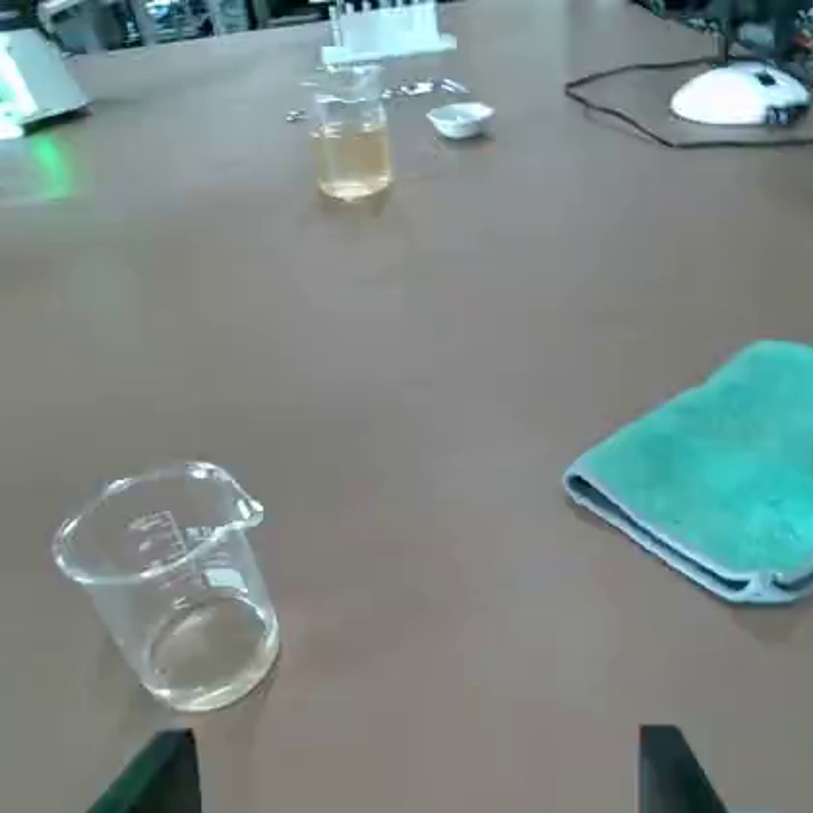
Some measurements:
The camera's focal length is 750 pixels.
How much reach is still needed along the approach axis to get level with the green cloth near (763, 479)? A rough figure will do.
Approximately 0.17 m.
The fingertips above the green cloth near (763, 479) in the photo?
No.
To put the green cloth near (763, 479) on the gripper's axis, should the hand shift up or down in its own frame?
Up.
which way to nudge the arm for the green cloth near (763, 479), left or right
Right.
